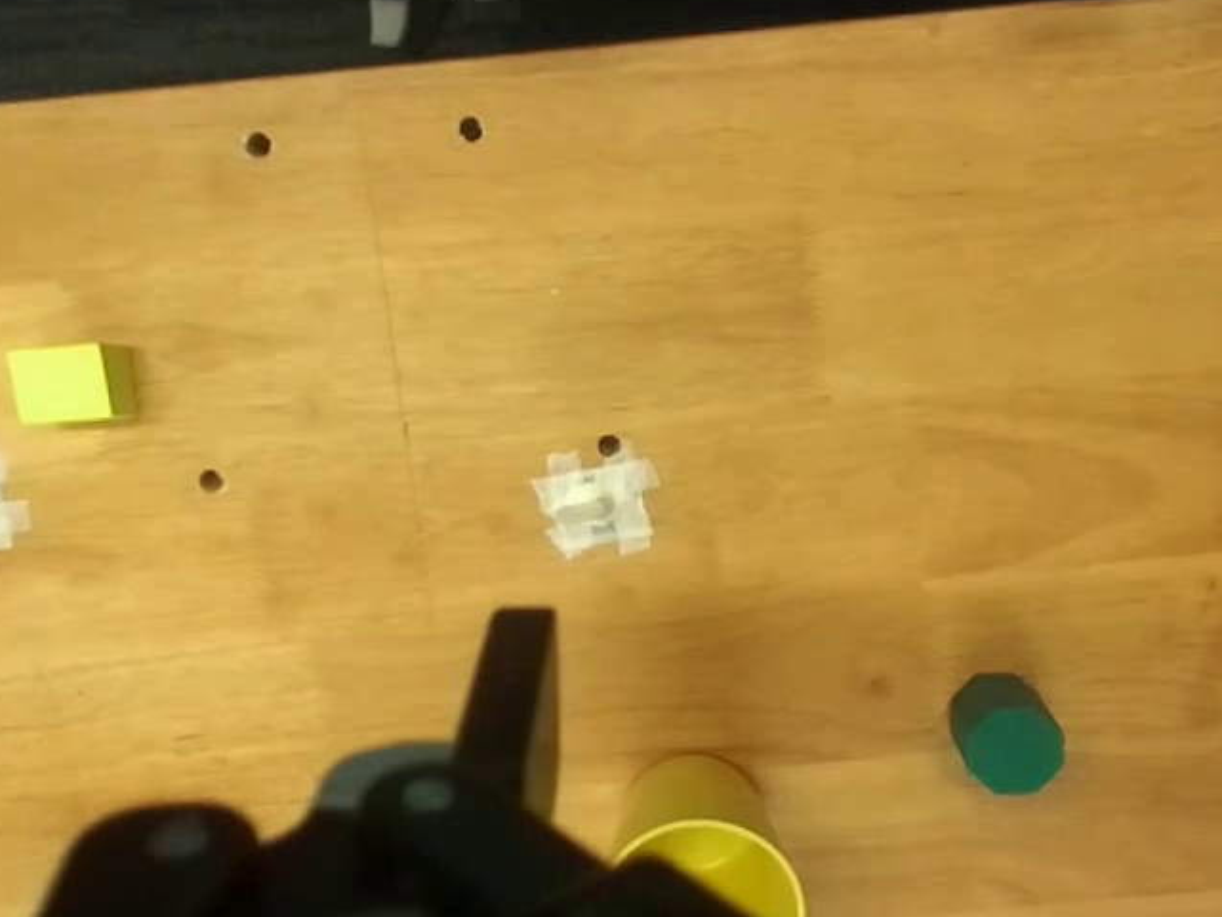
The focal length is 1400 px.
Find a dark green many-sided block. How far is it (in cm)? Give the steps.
Position in the image: (1007, 740)
Endpoints: (967, 679), (1041, 790)
Size in pixels = sqrt((1041 - 967)^2 + (790 - 679)^2) = 133 px
Actual size ≈ 5.2 cm
Depth = focal length * actual size / size in pixels = 1400 * 5.2 / 133 = 54.7 cm
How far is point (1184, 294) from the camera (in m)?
0.543
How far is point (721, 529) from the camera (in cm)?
56.5
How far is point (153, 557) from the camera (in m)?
0.565
